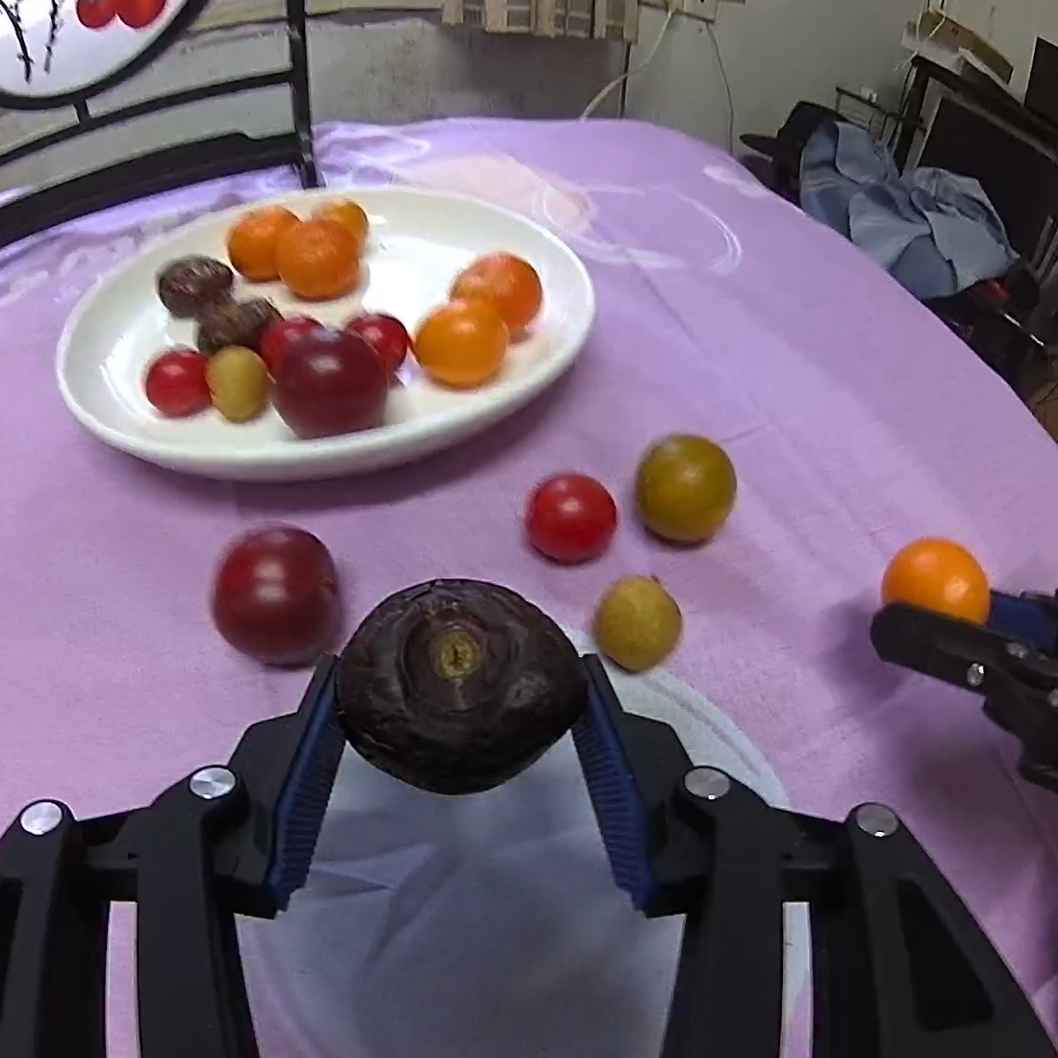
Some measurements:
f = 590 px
Is the dark brown fruit @ (458, 680) wider than a width of 3 in? (yes/no)
no
In the photo, compared with the white plate @ (420, 241), is the dark brown fruit @ (458, 680) down or up?
down
To reach the white plate @ (420, 241), which is stationary, would the dark brown fruit @ (458, 680) move closer to the camera or farther from the camera?
farther
